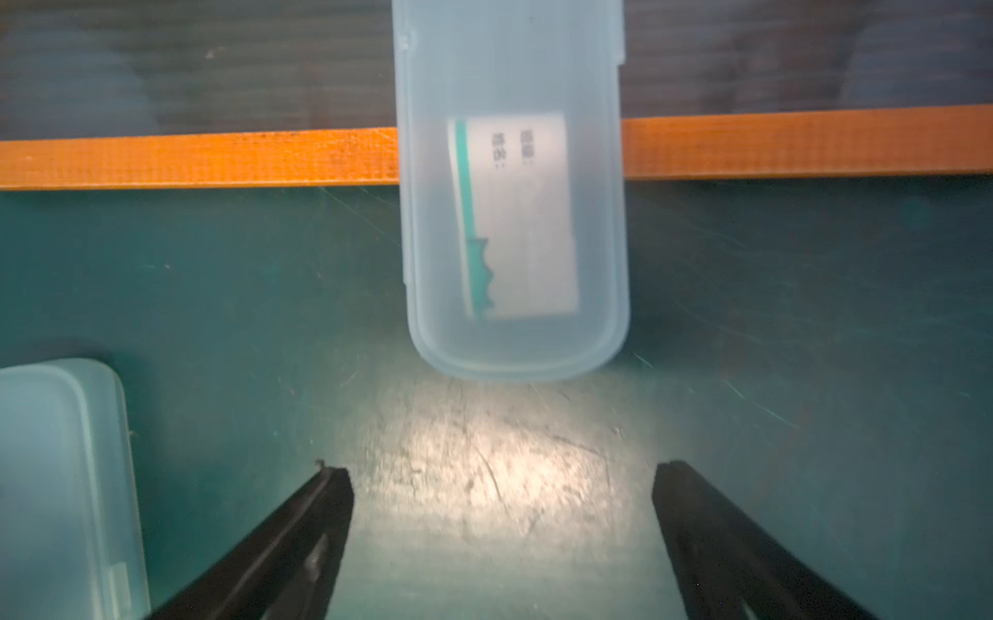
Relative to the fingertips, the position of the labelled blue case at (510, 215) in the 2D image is higher.
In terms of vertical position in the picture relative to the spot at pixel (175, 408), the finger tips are further down.
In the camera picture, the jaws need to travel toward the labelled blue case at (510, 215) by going up.
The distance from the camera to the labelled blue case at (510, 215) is 119 mm.
